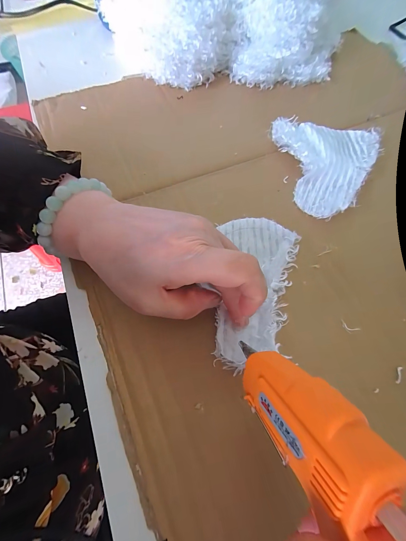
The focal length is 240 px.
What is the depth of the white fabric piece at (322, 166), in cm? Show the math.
Edge pixels: (271, 137), (380, 137)
Real span ≈ 11.9 cm
Span in the image = 380 − 271 = 109 px
Distance from the camera = focal length × real span ÷ span in the image = 240 × 11.9 ÷ 109 = 26.2 cm
